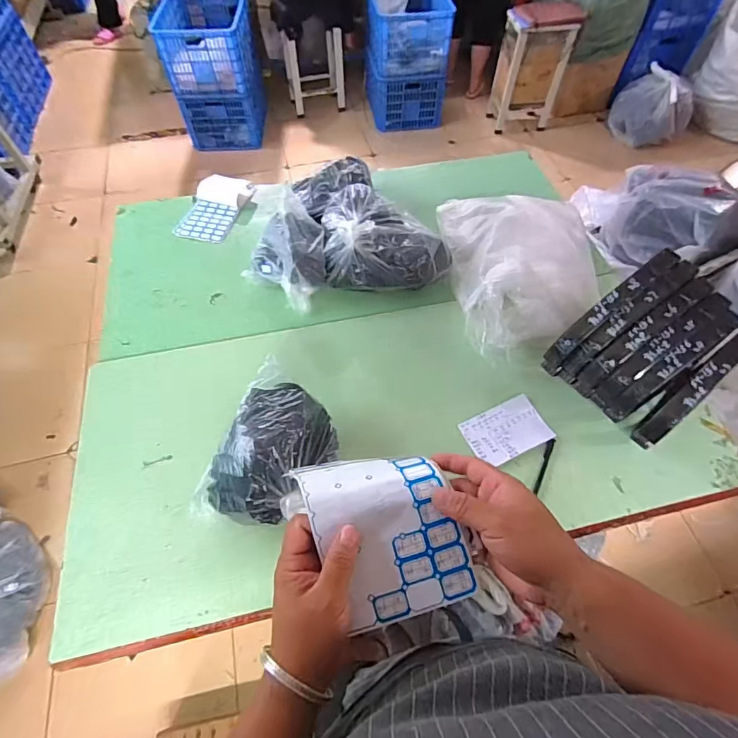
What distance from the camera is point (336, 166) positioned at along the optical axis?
105.3cm

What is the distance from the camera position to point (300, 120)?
254.1cm

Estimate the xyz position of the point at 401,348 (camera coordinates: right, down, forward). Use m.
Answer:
(0.073, -0.044, 0.951)

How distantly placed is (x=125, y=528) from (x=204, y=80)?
2230 mm

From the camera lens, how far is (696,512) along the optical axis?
1.448 meters

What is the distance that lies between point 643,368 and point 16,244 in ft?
8.452

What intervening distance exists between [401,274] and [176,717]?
4.219 feet

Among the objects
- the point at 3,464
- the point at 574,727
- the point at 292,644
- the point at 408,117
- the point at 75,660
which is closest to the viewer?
the point at 574,727

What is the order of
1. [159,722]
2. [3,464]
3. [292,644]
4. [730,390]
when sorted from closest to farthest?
[292,644] → [159,722] → [730,390] → [3,464]

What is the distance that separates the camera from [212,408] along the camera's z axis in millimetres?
854

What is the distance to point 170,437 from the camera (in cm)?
81.2

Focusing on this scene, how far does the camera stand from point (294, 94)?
2.491 meters

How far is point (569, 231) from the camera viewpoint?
1.058m

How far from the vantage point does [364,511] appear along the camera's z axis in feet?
1.194

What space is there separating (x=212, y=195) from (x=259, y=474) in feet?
2.851

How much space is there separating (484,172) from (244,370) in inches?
36.26

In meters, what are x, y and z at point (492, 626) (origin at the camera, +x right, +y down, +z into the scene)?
(0.216, 0.449, 0.748)

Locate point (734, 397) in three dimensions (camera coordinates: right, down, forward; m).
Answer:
(1.151, 0.090, 1.339)

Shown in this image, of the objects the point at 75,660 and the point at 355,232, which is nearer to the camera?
the point at 75,660

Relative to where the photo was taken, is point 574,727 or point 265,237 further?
point 265,237

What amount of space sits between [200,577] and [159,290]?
0.640 meters

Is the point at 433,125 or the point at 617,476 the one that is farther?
the point at 433,125

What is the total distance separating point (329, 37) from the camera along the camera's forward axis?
234.5 cm
